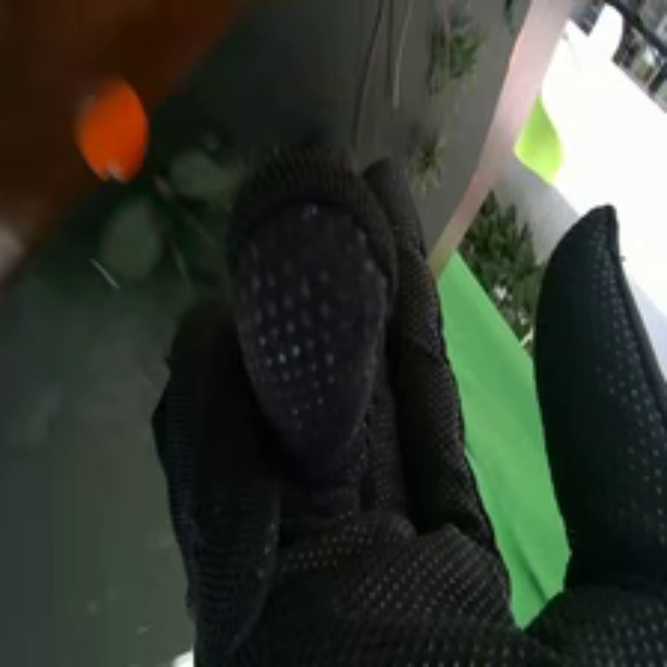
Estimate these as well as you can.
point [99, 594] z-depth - 0.138 m
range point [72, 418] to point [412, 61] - 0.156 m
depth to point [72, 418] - 0.093 m
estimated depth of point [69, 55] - 0.061 m
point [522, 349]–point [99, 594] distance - 1.472 m
